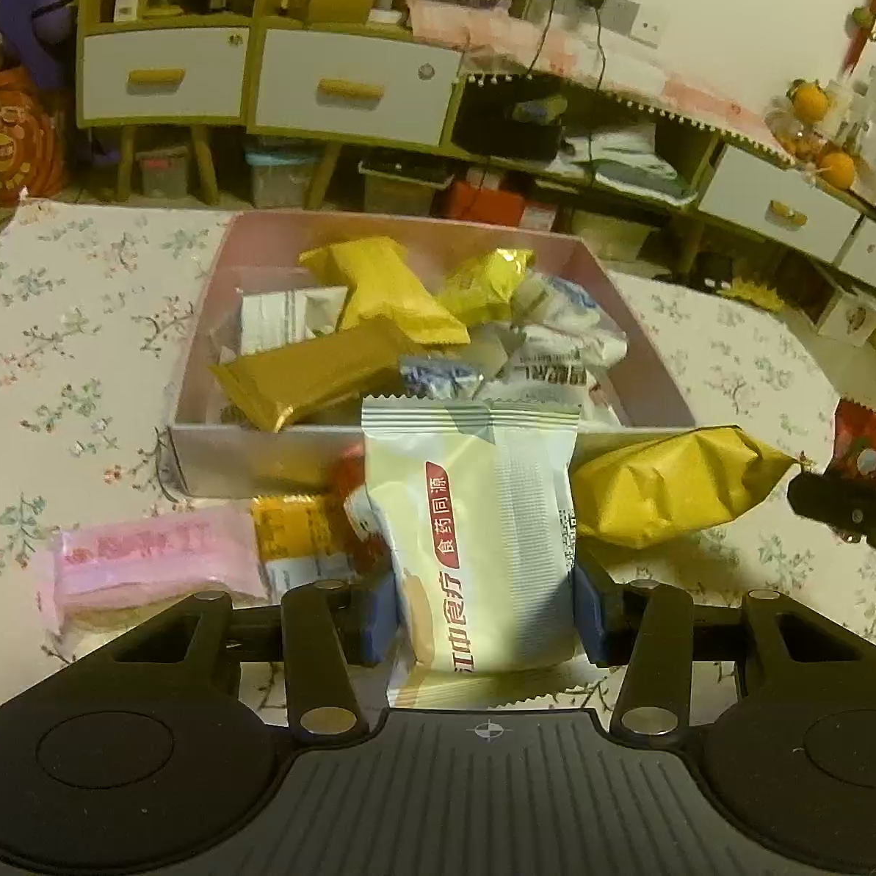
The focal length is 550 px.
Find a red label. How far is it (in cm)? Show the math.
Position in the image: (442, 516)
Edges: (434, 463), (447, 566)
Size in pixels = √((447 − 434)² + (566 − 463)²) = 104 px
Real size ≈ 2.7 cm
Depth = focal length × real size / size in pixels = 550 × 2.7 / 104 = 14.3 cm
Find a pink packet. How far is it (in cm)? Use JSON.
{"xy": [153, 561], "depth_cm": 17.2}
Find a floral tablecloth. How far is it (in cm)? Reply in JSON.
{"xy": [35, 377], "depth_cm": 23.5}
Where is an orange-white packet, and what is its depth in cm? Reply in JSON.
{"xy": [299, 531], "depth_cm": 21.4}
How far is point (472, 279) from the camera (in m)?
0.319
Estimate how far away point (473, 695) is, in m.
0.129
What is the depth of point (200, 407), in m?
0.229
